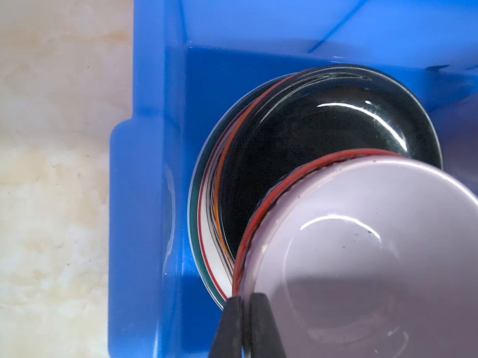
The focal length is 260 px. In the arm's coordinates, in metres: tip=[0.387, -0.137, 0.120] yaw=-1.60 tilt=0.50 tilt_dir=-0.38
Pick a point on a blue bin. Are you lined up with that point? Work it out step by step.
Blue bin: pixel (245, 14)
Spot straight below the gripper: (222, 266)
Offset right in the picture ≈ 0.014 m
Offset up in the picture ≈ 0.134 m
Picture right, in the arm's axes = (cos(yaw), sin(yaw)) = (cos(-1.60), sin(-1.60)) = (-0.029, -1.000)
Picture up, in the arm's axes = (-sin(yaw), cos(yaw)) = (1.000, -0.029)
Move = offset right × picture right + offset up × picture up = 0.014 × (-0.029, -1.000) + 0.134 × (1.000, -0.029) = (0.134, -0.018) m
Goal = tip + move = (0.387, -0.137) + (0.134, -0.018) = (0.521, -0.155) m
Length of the move = √(0.134² + (-0.018)²) = 0.135 m
Lined up (within 0.02 m)? 0.135 ≥ 0.02, so no
